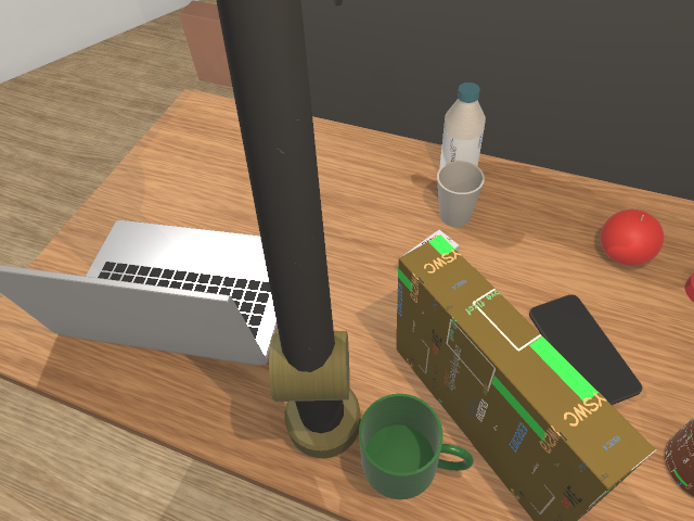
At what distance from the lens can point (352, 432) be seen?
0.673 m

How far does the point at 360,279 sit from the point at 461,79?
1.713 feet

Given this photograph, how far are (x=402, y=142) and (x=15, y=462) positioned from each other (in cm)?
140.5

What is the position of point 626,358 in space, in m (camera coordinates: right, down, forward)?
(0.361, 0.127, 0.744)

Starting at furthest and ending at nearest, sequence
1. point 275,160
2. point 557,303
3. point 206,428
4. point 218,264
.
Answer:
point 218,264 → point 557,303 → point 206,428 → point 275,160

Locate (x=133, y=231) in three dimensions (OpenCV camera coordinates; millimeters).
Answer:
(-335, -45, 906)

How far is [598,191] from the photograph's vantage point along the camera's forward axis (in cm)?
91.9

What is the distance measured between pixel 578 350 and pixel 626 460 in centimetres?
28.8

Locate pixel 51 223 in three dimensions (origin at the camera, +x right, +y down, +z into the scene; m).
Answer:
(-1.097, -0.139, 2.138)

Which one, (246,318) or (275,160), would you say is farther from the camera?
(246,318)

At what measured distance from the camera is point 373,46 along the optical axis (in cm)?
115.0

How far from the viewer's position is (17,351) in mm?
801

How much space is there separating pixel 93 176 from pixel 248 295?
5.692ft

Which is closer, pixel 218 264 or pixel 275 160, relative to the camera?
pixel 275 160

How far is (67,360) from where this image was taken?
78.8 cm

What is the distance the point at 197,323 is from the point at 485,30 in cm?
74.1

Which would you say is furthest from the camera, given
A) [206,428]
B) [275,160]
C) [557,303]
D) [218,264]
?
[218,264]

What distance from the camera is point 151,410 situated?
0.737m

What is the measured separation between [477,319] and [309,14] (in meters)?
0.831

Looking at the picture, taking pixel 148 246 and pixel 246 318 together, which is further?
pixel 148 246

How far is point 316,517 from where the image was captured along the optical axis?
147.2 centimetres

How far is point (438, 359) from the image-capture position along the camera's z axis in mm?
650

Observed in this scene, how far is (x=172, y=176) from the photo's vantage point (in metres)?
0.994
